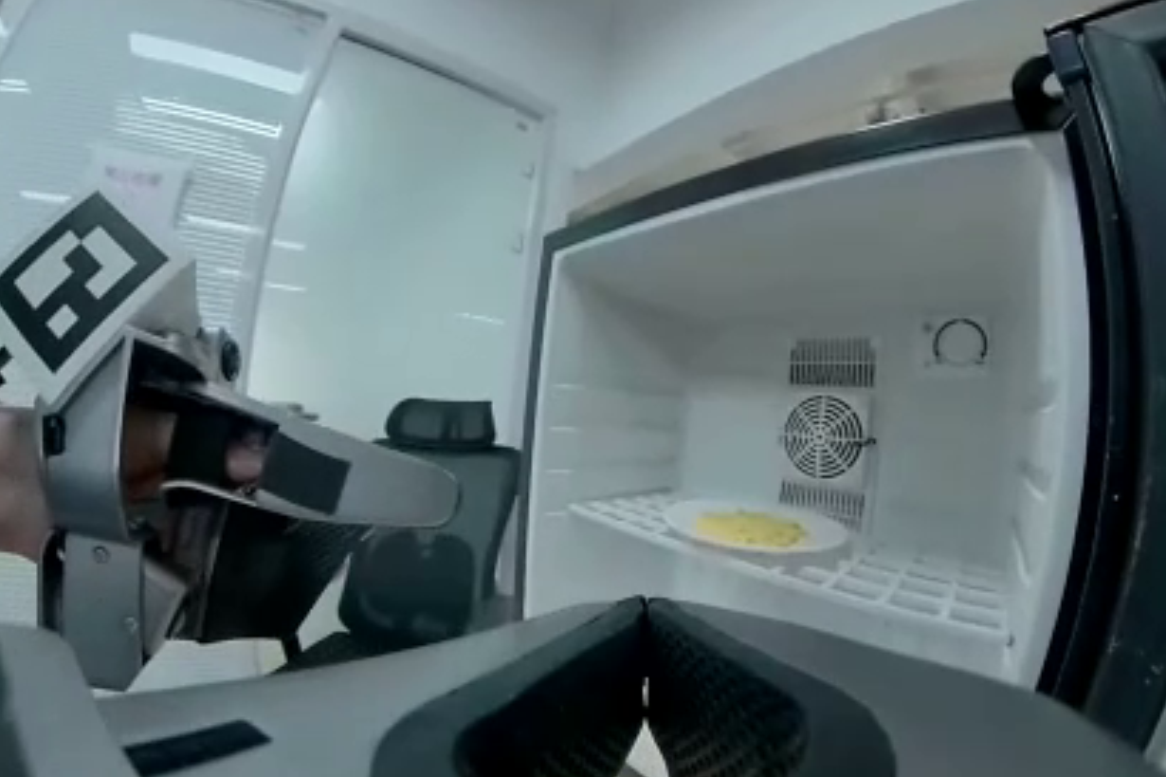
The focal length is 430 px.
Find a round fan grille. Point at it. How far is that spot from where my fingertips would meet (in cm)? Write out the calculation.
Where the fingertips would meet: pixel (623, 600), depth ≈ 10.7 cm
Round fan grille: pixel (826, 436), depth ≈ 39.5 cm
Ahead = object depth - fingertip depth = 39.5 - 10.7 = 28.8 cm
Right of the fingertips ≈ 17.7 cm
Down from the fingertips ≈ -1.6 cm
Distance = √(ahead² + right² + down²) = √(28.8² + 17.7² + (-1.6)²) = 33.8 cm
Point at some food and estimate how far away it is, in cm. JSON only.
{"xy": [729, 527], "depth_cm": 32.7}
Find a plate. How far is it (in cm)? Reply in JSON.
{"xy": [826, 533], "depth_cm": 31.8}
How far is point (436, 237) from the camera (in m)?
1.40
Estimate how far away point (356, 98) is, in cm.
112.6
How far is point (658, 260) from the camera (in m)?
0.35
